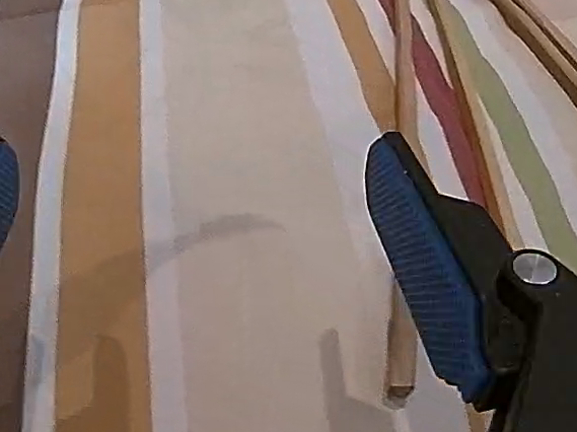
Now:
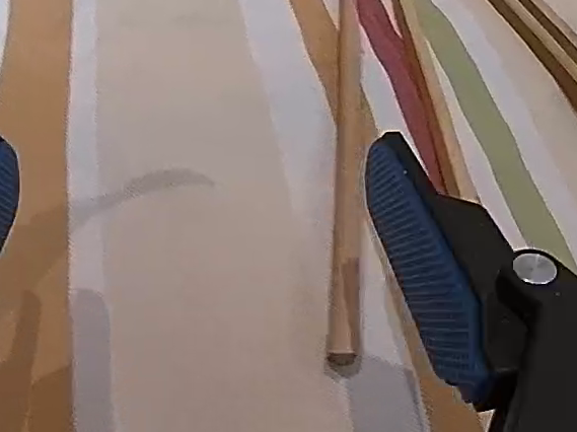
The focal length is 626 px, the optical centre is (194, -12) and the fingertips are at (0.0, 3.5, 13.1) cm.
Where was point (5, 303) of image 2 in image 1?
[80, 344]
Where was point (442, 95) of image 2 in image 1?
[491, 147]
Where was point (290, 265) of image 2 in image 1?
[352, 305]
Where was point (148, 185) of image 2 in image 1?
[222, 229]
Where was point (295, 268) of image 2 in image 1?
[357, 308]
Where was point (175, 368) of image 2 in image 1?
[247, 402]
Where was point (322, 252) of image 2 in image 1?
[381, 292]
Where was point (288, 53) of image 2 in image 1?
[349, 104]
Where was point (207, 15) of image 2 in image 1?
[271, 66]
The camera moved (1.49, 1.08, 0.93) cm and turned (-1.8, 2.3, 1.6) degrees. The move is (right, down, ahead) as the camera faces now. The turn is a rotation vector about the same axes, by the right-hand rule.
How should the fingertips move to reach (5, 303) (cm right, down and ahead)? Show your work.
In image 1: (80, 344)
Lens distortion: too large to triangulate
Depth ~ 13.6 cm
Right of the camera ~ -4.7 cm
Down from the camera ~ 7.8 cm
Offset = (right, down, depth) - fingertips = (-4.7, 7.8, 13.6) - (0.0, 3.5, 13.1) = (-4.7, 4.3, 0.5) cm
Is that point where the fingertips would close? no
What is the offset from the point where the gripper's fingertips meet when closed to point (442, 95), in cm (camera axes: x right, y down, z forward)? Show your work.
In image 1: (491, 147)
Lens distortion: too large to triangulate
Depth ~ 18.0 cm
Right of the camera ~ 7.6 cm
Down from the camera ~ 3.3 cm
Offset = (right, down, depth) - fingertips = (7.6, 3.3, 18.0) - (0.0, 3.5, 13.1) = (7.6, -0.2, 4.9) cm
Is that point where the fingertips would close? no
